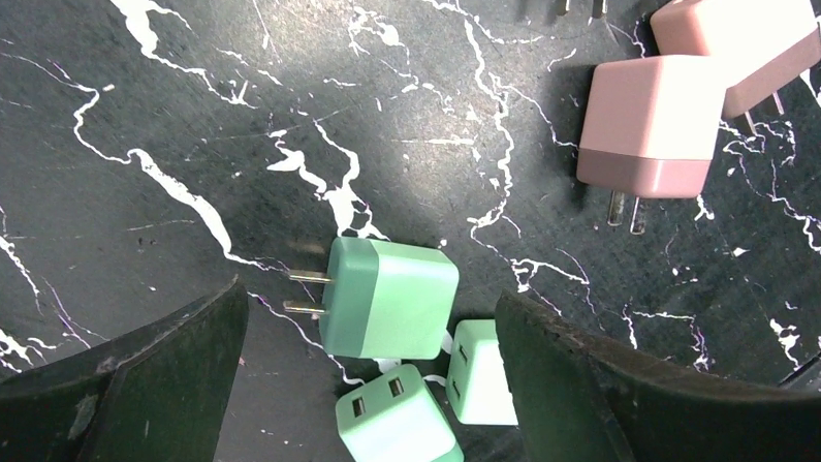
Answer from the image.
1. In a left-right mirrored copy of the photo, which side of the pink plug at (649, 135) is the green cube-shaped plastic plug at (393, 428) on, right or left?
Right.
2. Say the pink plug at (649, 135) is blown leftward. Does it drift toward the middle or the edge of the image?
The middle.
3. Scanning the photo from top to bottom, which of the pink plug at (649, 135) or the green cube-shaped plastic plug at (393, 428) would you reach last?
The green cube-shaped plastic plug.
